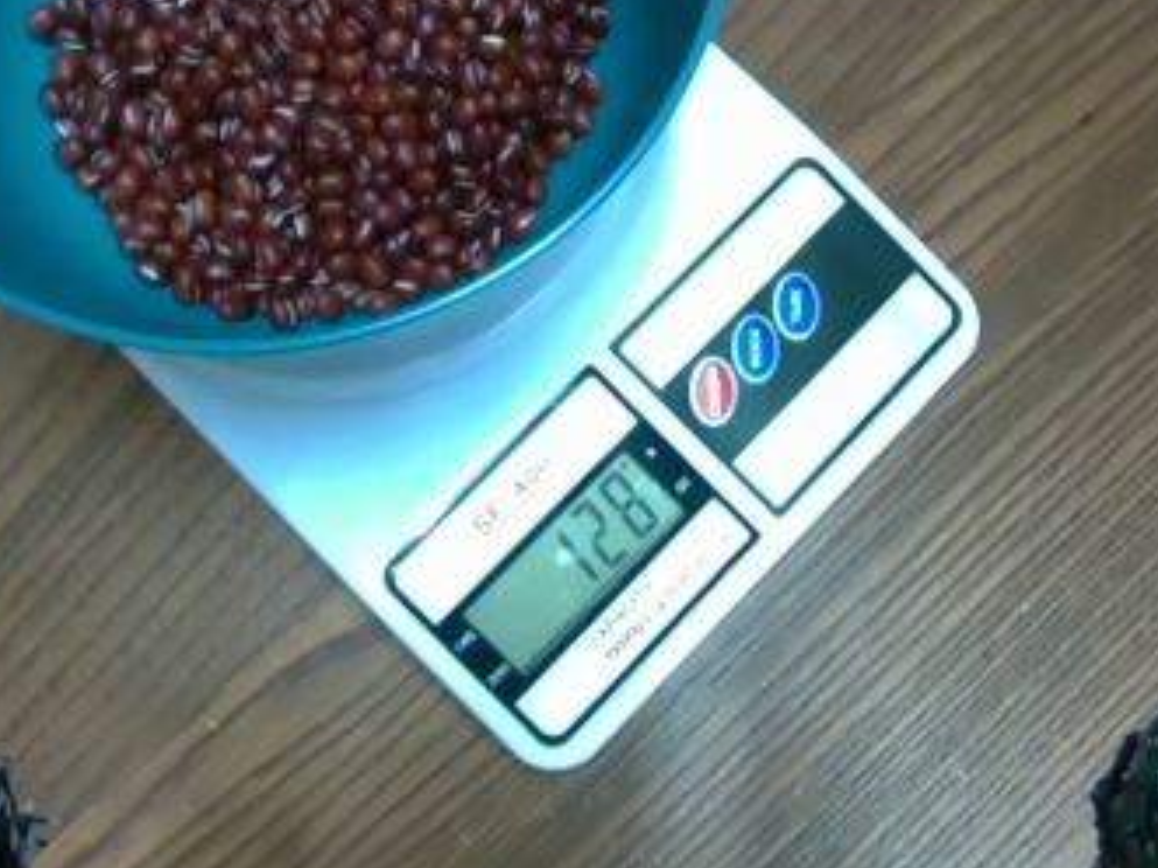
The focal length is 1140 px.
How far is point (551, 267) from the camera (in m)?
0.257
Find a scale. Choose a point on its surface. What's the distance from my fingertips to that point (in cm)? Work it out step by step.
Where the fingertips would meet: pixel (560, 822), depth ~ 9.5 cm
Scale: pixel (561, 456), depth ~ 25.9 cm
Forward = object depth - fingertip depth = 25.9 - 9.5 = 16.4 cm
Right of the fingertips ~ -0.2 cm
Down from the fingertips ~ -2.5 cm
Distance = sqrt(forward**2 + right**2 + down**2) = sqrt(16.4**2 + (-0.2)**2 + (-2.5)**2) = 16.6 cm
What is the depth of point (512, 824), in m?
0.265
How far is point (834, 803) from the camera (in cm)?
26.7
